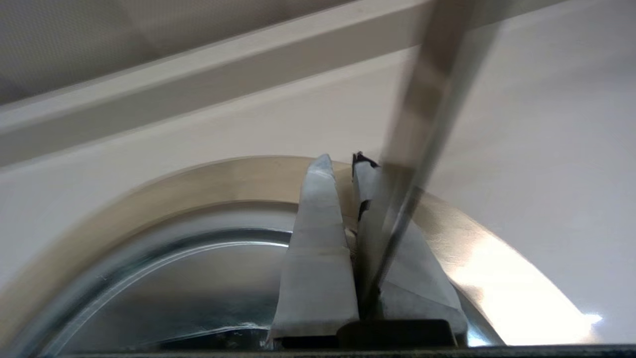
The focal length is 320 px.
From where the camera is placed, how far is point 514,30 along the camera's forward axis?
17.0 cm

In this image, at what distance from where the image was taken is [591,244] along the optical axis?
4.98 inches

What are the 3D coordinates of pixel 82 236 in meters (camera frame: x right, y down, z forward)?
(-0.104, 0.025, 0.139)

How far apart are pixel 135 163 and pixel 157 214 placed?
36mm

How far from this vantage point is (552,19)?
169 mm

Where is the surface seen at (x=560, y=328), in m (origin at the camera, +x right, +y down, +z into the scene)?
(0.089, 0.055, 0.117)

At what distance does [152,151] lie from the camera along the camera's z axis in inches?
6.49

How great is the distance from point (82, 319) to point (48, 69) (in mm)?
124

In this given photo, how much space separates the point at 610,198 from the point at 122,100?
0.224m

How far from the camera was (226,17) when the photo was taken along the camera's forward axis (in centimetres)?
15.9

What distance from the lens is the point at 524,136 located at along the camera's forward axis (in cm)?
14.6

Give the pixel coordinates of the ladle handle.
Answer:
[427, 115]

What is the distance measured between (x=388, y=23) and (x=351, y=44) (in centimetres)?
2.0

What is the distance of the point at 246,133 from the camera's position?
163 mm

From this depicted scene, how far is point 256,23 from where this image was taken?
0.168m
